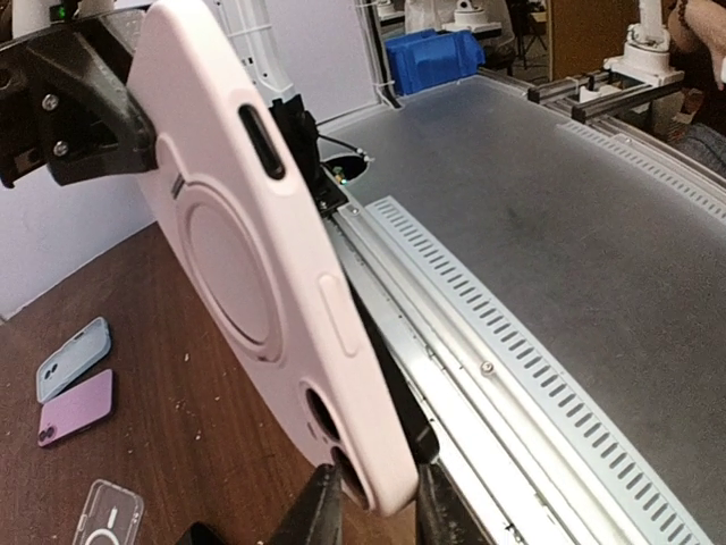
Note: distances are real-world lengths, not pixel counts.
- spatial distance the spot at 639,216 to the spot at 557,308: 191 mm.
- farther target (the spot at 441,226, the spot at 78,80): The spot at 441,226.
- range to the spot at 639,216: 383 mm.
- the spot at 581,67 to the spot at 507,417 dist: 2997 mm.
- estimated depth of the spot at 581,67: 2254 mm.
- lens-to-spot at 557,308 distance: 330 mm.
